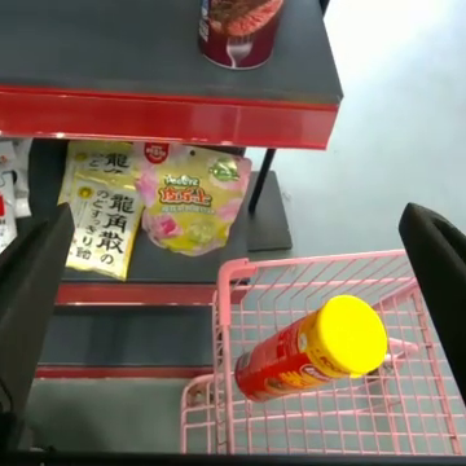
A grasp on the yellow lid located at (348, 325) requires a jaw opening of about three inches.
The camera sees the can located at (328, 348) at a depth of fourteen inches.
